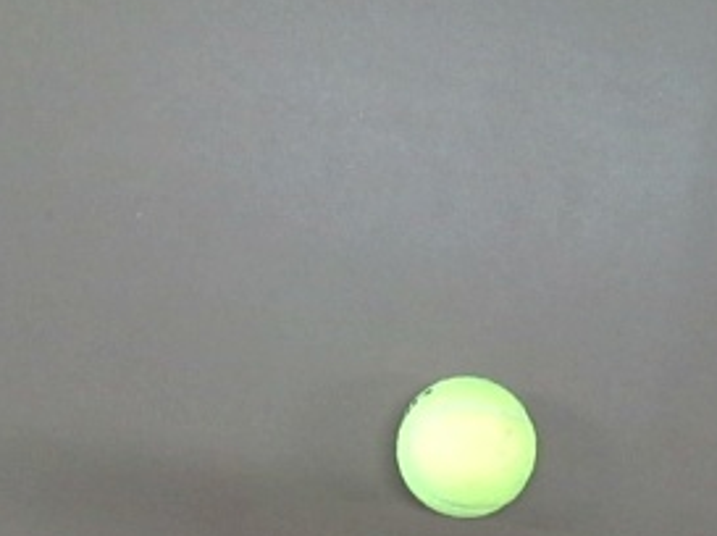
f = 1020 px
- In this picture, how far from the camera is pixel <245, 319>? In millimeters, please. Just the number.
= 509
- Pixel <647, 148>: more than 300 millimetres from the lens or not? (yes/no)
= Yes.
- Work out how far pixel <119, 9> is from the camera's viewpoint. In millimeters, please. Just the number.
= 511
- Depth estimate for pixel <93, 80>, please. In millimeters, please. Just the number.
= 512
- Where along the depth axis is pixel <69, 463>, counting from the camera? In millimeters, please. Just the number.
= 511
